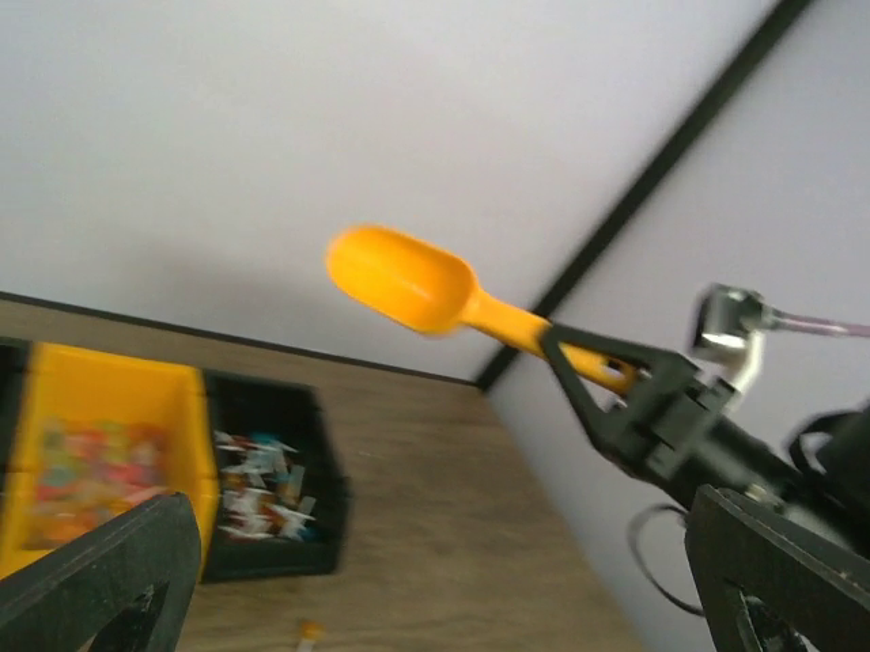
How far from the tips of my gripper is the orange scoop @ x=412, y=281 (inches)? 11.5 inches
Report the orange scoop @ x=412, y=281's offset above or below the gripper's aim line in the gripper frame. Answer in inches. 2.2 inches down
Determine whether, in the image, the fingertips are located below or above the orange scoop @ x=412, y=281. below
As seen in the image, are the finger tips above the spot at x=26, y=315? no
